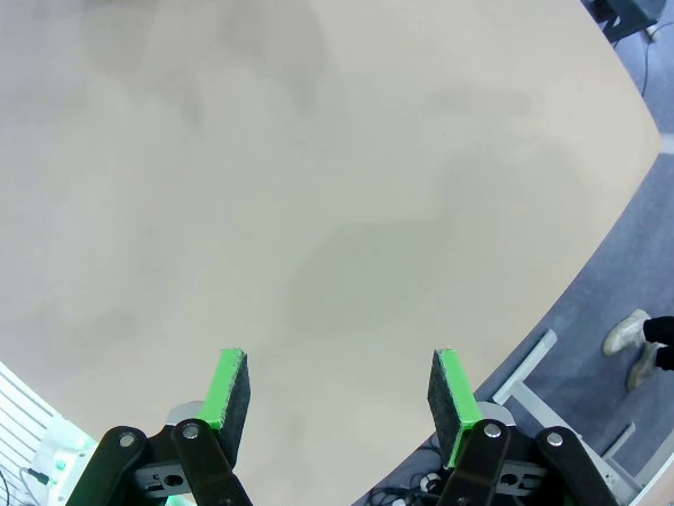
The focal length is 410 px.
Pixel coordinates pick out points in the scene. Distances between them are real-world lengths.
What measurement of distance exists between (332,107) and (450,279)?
0.162 m

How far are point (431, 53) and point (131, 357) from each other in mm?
330

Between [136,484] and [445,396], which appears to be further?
[445,396]

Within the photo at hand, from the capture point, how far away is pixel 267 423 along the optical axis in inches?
12.68

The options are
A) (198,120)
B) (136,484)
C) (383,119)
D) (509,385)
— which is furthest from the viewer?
(509,385)

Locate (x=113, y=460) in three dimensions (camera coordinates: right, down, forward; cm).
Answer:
(-5.3, 4.9, 7.9)

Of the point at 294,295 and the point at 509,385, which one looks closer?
the point at 294,295

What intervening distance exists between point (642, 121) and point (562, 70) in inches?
4.75

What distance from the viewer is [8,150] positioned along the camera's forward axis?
0.787 ft

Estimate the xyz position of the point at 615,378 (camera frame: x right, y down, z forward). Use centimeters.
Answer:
(125.9, 56.0, 151.5)

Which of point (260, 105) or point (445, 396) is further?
point (260, 105)

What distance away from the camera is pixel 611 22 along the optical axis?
1101 millimetres

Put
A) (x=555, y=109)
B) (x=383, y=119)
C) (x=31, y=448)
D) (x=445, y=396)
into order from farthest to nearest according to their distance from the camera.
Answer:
(x=31, y=448), (x=555, y=109), (x=383, y=119), (x=445, y=396)

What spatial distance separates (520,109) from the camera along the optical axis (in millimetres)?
303

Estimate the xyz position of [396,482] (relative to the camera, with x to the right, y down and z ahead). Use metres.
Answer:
(0.236, 0.923, 1.478)

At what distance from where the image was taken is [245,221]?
286 millimetres

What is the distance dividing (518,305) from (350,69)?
242 mm

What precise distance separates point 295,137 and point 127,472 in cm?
24.1

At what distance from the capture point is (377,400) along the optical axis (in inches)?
13.19

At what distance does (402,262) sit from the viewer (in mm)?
313

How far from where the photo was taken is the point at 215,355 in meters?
0.303

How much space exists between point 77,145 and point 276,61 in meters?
0.156

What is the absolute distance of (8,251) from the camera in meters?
0.255
